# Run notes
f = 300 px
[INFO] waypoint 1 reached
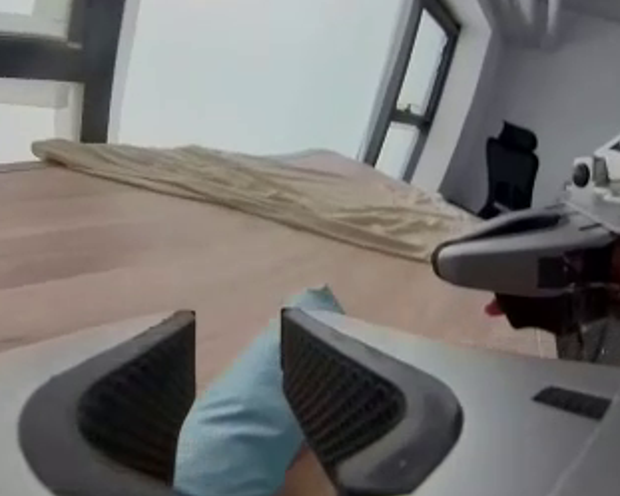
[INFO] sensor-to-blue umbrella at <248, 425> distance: 15.3 cm
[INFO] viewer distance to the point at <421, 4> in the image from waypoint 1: 148.0 cm
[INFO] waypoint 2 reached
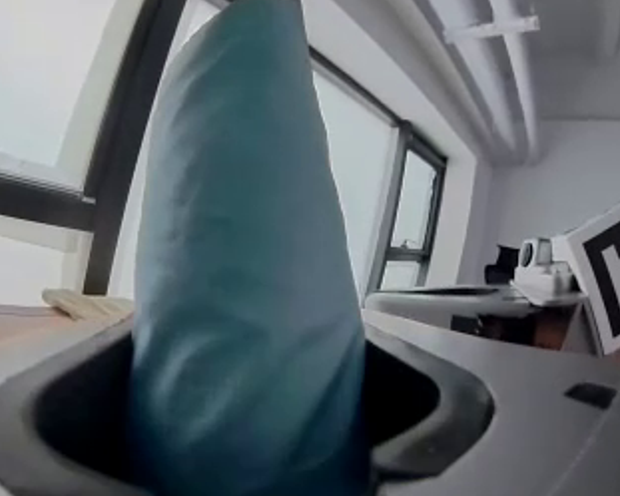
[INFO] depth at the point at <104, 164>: 69.0 cm
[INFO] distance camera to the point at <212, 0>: 81.8 cm
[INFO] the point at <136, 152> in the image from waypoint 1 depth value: 47.6 cm
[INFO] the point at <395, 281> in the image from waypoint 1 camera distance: 44.3 cm
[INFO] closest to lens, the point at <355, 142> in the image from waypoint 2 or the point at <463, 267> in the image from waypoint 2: the point at <355, 142> in the image from waypoint 2
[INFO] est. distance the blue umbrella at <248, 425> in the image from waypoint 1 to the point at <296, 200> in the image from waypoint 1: 41.8 cm
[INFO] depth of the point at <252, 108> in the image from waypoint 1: 108.9 cm
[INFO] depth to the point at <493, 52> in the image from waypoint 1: 224.8 cm
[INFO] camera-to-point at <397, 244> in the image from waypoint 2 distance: 236.8 cm
